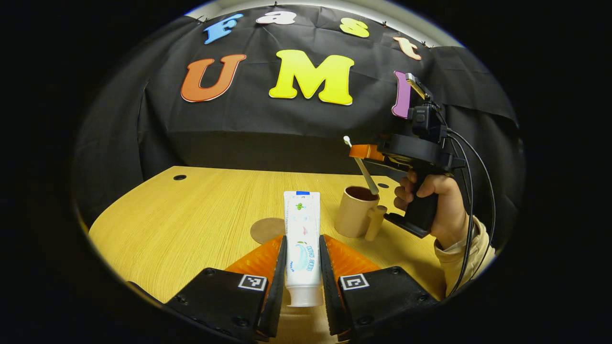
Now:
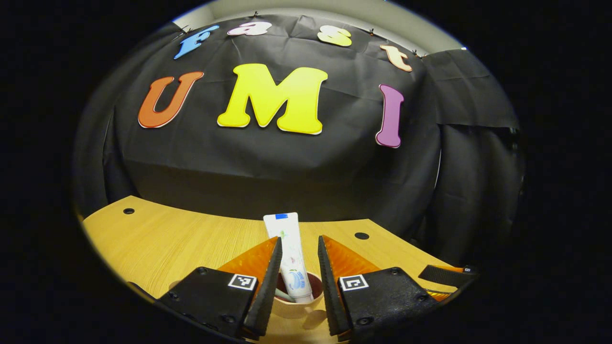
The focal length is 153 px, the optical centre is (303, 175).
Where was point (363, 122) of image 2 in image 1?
[382, 98]
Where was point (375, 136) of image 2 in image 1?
[391, 109]
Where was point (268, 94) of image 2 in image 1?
[309, 74]
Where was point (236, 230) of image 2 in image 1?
[290, 177]
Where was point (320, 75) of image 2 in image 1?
[348, 62]
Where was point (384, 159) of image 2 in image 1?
[398, 126]
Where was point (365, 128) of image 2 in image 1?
[383, 102]
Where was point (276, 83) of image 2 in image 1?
[315, 66]
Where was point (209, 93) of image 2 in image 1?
[256, 72]
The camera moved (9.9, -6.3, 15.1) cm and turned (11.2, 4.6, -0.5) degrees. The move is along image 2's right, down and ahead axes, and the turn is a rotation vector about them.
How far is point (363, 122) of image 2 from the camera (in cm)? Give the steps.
In image 1: (382, 98)
Lens distortion: too large to triangulate
Depth ≈ 50.0 cm
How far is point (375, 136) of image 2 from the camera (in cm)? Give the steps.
In image 1: (391, 109)
Lens distortion: too large to triangulate
Depth ≈ 50.9 cm
